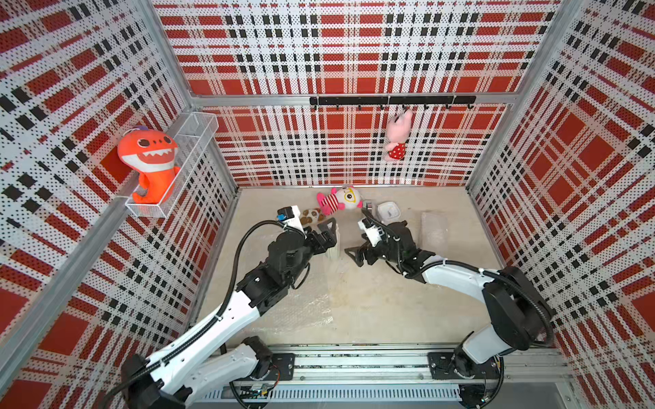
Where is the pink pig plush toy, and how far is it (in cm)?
(398, 128), 92.6 cm
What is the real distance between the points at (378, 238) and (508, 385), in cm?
55.9
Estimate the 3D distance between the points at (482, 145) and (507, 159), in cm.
12.6
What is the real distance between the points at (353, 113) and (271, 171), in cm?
49.3
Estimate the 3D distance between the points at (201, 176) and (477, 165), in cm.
121.8
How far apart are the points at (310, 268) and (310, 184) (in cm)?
71.3
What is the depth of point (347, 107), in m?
0.969
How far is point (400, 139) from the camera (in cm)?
95.3
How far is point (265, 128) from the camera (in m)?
1.032
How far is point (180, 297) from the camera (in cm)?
87.7
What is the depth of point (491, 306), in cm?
46.4
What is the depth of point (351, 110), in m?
0.974
